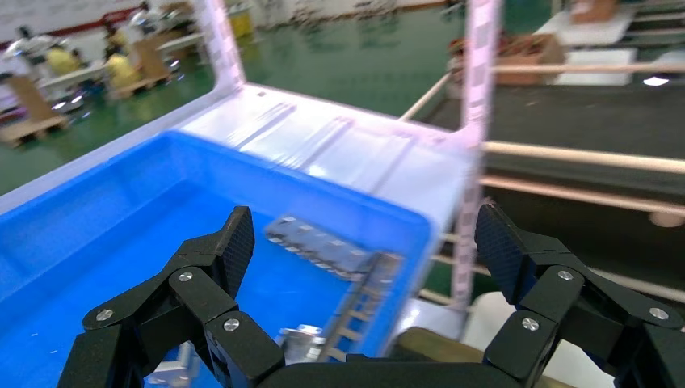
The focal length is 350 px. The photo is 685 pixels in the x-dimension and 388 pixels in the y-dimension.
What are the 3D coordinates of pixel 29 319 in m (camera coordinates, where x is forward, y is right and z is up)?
(0.324, -0.292, -0.113)

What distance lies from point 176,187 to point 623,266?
4.227ft

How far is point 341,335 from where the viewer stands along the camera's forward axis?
29.2 centimetres

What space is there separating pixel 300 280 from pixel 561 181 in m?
0.839

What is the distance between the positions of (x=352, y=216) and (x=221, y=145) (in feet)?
0.618

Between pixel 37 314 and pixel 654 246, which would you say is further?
pixel 654 246

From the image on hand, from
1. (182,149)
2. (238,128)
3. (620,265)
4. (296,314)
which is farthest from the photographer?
(620,265)

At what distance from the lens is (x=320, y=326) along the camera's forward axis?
305mm

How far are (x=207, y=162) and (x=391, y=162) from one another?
0.250 meters

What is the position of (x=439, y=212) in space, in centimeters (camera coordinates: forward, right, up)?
(42.1, 11.5, -1.7)

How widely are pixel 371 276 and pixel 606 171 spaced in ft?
2.786

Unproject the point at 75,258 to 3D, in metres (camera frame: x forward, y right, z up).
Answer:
(0.377, -0.290, -0.065)

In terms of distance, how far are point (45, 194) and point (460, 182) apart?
0.468 meters

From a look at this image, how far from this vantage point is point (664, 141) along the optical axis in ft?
3.186

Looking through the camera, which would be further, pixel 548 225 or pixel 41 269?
pixel 548 225

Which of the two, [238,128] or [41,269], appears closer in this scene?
[41,269]

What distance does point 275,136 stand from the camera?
22.52 inches

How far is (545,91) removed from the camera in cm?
134.0

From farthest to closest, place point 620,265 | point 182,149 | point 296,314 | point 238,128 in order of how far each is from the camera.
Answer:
point 620,265 → point 238,128 → point 182,149 → point 296,314

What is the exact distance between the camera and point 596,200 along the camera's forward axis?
34.73 inches

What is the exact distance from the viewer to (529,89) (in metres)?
1.371

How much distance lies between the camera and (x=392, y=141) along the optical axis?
54.9 centimetres

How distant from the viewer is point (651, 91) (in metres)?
1.221
